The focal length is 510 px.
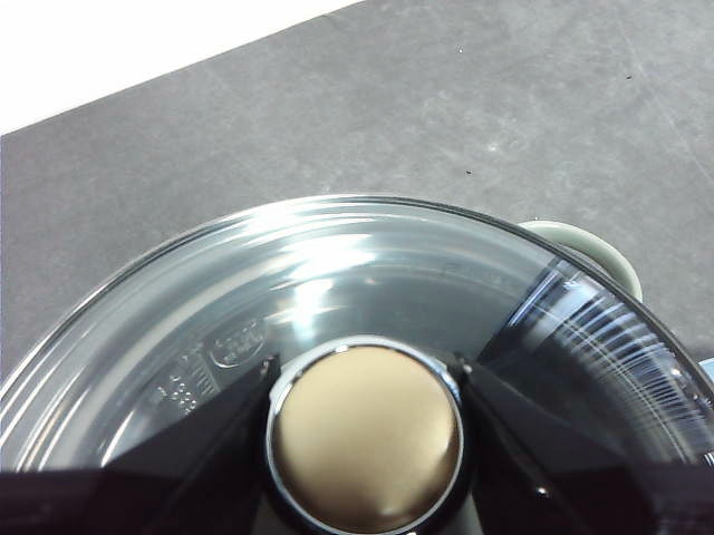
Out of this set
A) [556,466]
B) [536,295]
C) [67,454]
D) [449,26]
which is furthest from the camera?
[449,26]

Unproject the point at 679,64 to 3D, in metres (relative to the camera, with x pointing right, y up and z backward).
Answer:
(0.320, 0.208, -0.516)

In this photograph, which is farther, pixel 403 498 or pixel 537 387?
pixel 537 387

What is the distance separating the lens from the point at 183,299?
0.162 m

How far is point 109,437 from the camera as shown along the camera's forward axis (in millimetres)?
145

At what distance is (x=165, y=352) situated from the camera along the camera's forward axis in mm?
156

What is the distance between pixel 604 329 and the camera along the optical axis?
0.505 ft

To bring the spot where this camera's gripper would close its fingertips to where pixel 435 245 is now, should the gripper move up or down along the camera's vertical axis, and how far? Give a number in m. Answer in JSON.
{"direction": "up", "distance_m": 0.034}

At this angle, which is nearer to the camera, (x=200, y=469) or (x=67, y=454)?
(x=200, y=469)

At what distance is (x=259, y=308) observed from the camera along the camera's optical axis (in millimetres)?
166

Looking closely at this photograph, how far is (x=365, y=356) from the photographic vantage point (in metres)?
0.105

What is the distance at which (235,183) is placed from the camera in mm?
420

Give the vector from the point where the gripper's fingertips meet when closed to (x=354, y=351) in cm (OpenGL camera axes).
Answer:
(-0.2, 0.9, 2.7)

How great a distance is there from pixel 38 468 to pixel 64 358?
30 millimetres

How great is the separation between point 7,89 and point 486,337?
1.587ft

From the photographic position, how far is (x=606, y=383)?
149mm

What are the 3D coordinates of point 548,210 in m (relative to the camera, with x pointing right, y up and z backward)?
(0.145, 0.046, -0.403)

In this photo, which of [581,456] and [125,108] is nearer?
[581,456]

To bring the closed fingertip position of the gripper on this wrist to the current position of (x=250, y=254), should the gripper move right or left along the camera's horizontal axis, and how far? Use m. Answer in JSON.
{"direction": "left", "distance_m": 0.038}

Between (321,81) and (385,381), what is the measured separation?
45.3 cm

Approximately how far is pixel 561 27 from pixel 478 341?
52.0 cm

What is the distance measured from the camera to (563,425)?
0.303ft

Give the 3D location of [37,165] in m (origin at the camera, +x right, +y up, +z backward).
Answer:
(-0.281, 0.088, -0.436)

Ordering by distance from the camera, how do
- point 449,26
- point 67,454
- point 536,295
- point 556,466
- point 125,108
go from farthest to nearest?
1. point 449,26
2. point 125,108
3. point 536,295
4. point 67,454
5. point 556,466

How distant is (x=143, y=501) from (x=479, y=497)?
0.226ft

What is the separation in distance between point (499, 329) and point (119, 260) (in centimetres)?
31.0

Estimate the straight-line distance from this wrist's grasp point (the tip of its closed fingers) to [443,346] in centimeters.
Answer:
4.1
